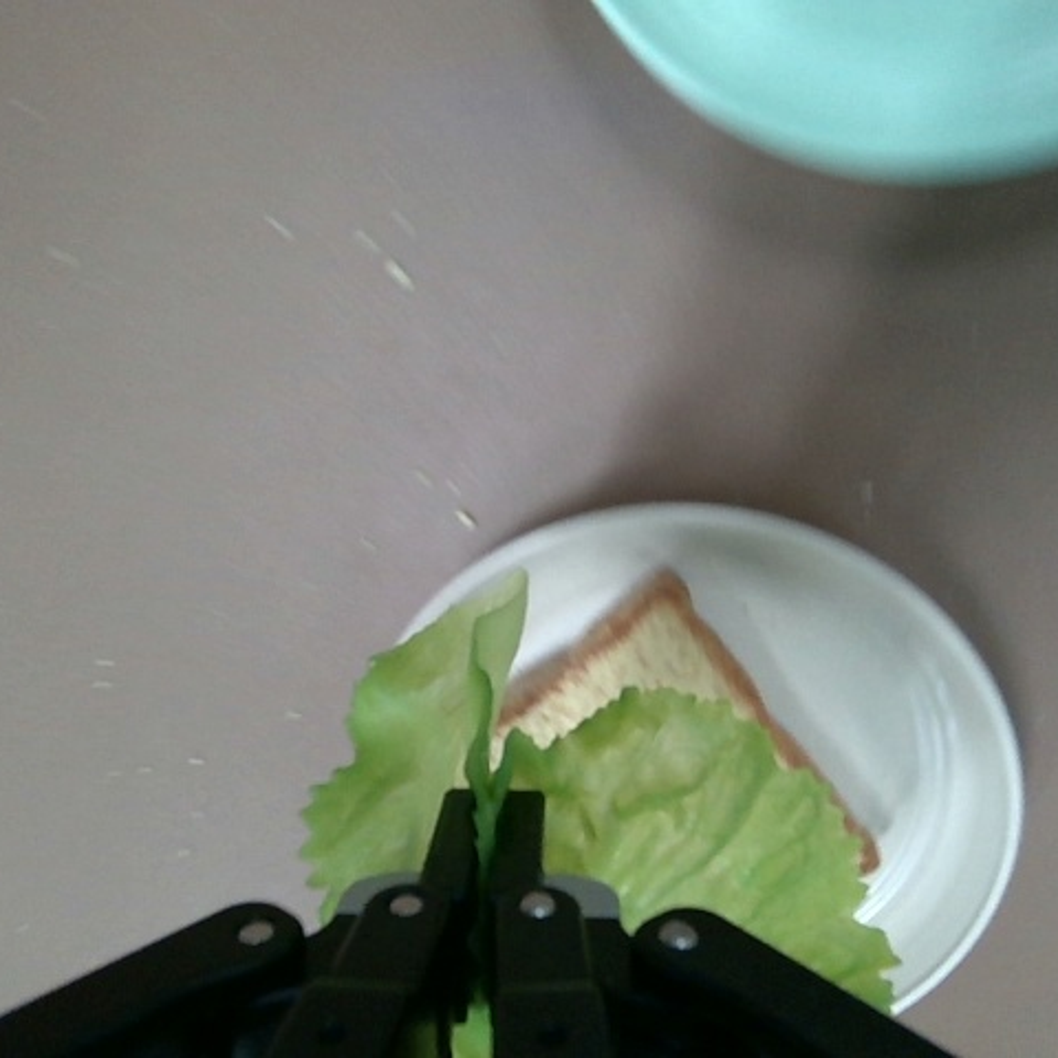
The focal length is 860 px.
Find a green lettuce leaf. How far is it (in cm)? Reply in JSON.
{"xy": [673, 805], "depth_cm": 16.4}
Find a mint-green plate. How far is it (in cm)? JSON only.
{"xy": [880, 89], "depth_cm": 20.7}
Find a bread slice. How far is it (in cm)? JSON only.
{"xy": [649, 640], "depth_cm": 25.2}
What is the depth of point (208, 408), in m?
0.277
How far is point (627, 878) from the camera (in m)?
0.159
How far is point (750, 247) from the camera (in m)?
0.234
